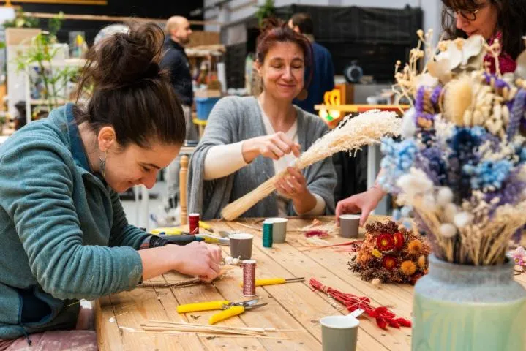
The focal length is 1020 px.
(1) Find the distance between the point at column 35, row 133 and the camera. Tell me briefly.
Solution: Close to 2.04 metres.
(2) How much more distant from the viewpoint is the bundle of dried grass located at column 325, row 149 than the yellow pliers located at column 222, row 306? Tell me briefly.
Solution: Roughly 0.70 metres.
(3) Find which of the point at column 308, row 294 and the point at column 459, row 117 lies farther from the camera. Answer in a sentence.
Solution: The point at column 308, row 294 is further.
